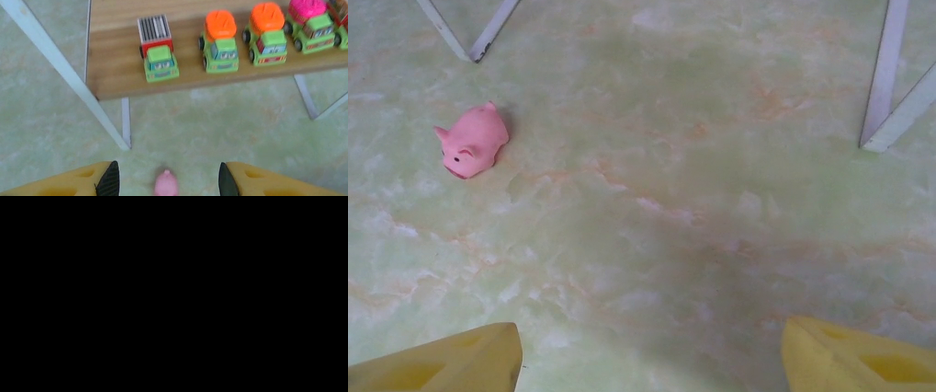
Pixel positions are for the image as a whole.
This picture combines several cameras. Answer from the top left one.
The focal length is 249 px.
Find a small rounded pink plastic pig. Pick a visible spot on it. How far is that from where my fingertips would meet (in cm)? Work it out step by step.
Where the fingertips would meet: at (169, 158), depth ≈ 9.5 cm
Small rounded pink plastic pig: at (167, 191), depth ≈ 30.7 cm
Ahead = object depth − fingertip depth = 30.7 − 9.5 = 21.2 cm
Right of the fingertips ≈ -0.1 cm
Down from the fingertips ≈ 10.7 cm
Total distance = √(ahead² + right² + down²) = √(21.2² + (-0.1)² + 10.7²) = 23.7 cm
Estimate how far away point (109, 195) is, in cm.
7.9
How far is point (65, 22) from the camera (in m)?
0.494
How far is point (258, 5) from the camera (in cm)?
22.2
